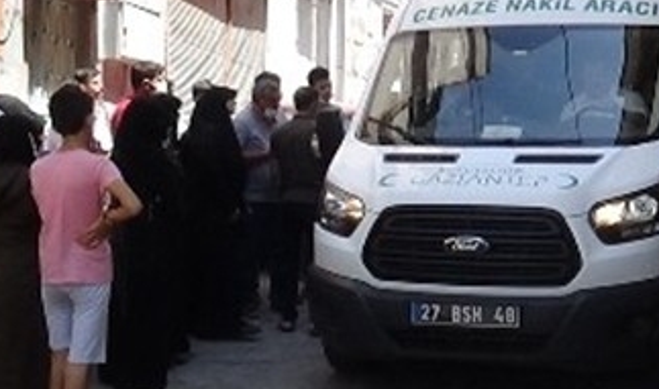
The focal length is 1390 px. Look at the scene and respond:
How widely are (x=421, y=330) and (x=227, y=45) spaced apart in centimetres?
941

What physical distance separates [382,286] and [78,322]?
1.70 meters

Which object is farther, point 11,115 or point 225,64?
point 225,64

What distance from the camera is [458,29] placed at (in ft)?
25.8

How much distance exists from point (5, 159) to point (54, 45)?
529cm

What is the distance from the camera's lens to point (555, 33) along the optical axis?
25.0 ft

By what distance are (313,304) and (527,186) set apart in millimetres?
1368

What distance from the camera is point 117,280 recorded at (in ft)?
24.5

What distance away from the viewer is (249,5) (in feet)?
54.8

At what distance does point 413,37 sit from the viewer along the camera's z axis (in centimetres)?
799

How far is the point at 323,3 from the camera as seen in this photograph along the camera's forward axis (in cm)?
2021

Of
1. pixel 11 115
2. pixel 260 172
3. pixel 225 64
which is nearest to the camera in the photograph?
pixel 11 115

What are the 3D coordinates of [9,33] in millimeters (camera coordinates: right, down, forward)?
(-2310, -1166, 10132)

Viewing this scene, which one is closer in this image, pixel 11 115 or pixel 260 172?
pixel 11 115

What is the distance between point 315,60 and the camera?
20.0 metres

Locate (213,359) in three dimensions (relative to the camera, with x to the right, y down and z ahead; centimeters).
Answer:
(-70, 100, 843)

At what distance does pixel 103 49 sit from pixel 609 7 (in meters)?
5.46

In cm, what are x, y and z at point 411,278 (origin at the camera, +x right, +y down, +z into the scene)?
(40, 41, 683)

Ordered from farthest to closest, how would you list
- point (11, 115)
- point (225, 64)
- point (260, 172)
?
point (225, 64)
point (260, 172)
point (11, 115)

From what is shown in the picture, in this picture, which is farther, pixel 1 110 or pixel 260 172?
pixel 260 172

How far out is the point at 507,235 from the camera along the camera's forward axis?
664 cm

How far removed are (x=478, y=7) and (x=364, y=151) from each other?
1220mm

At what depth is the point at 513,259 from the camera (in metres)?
6.65
